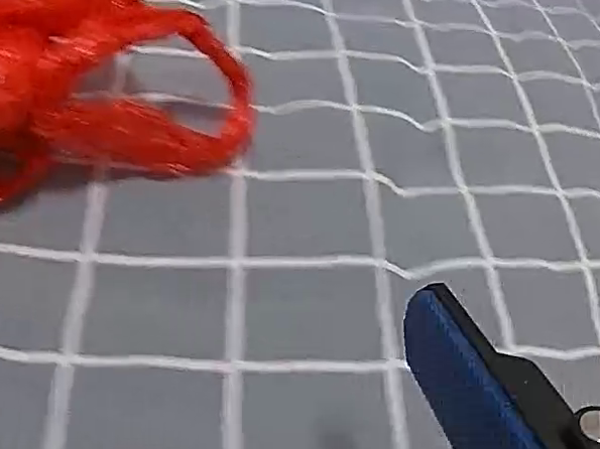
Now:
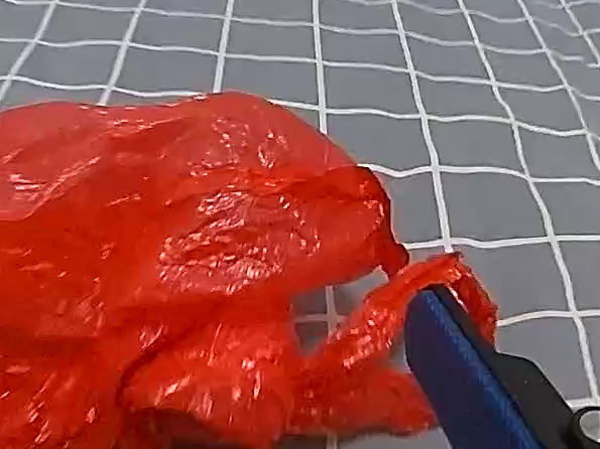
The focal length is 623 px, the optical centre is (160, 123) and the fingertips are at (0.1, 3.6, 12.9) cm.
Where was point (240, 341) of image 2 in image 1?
out of view
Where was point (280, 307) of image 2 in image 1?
[22, 24]
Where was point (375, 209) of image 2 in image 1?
out of view
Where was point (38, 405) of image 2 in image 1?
out of view
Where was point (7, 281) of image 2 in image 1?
out of view
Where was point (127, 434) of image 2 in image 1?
out of view
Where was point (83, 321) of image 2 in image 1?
out of view
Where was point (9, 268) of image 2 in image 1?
out of view
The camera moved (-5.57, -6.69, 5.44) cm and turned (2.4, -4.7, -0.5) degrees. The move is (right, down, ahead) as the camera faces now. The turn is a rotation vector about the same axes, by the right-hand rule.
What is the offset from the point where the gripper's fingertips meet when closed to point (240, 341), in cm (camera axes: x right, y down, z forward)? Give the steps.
In image 1: out of view, so can't triangulate
Depth ~ 13.5 cm
Right of the camera ~ 1.8 cm
Down from the camera ~ 5.0 cm
From the fingertips = (right, down, depth) - fingertips = (1.8, 5.0, 13.5) - (0.1, 3.6, 12.9) = (1.7, 1.4, 0.6) cm
Between the fingers? maybe
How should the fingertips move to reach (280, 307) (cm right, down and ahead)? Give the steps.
In image 1: (22, 24)
Lens distortion: small
Corrected for the turn = (22, 24) rotated by (-2.4, 4.7, 0.5) degrees = (76, 51)
Parallax in y = 51 - 307 = -256 px
Pixels from centre = 51 - 123 = -72 px
Depth = (focal length * move down - pixels from centre * move ahead) / parallax = (623 * (-6.69) - (-72) * 5.44) / (-256) = (-4167.87 - (-391.68)) / (-256) = -3776.19 / (-256) = 14.8 cm
Right of the camera ~ 3.0 cm
Down from the camera ~ 4.6 cm
From the fingertips = (right, down, depth) - fingertips = (3.0, 4.6, 14.8) - (0.1, 3.6, 12.9) = (2.9, 1.0, 1.9) cm
Between the fingers? no
